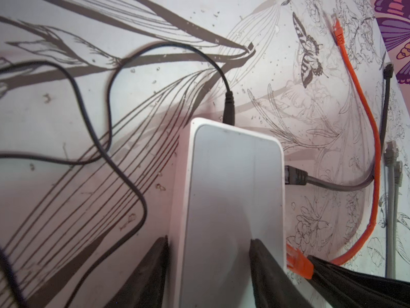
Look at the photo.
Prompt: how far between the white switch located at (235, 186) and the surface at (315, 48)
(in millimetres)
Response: Around 231 mm

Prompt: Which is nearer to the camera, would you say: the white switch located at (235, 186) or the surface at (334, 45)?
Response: The white switch located at (235, 186)

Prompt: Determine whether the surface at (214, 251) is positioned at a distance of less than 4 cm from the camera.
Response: No

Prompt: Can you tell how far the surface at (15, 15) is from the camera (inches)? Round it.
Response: Around 3 in

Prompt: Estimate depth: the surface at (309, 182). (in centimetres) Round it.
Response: Around 17 cm

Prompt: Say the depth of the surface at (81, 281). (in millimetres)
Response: Around 81 mm

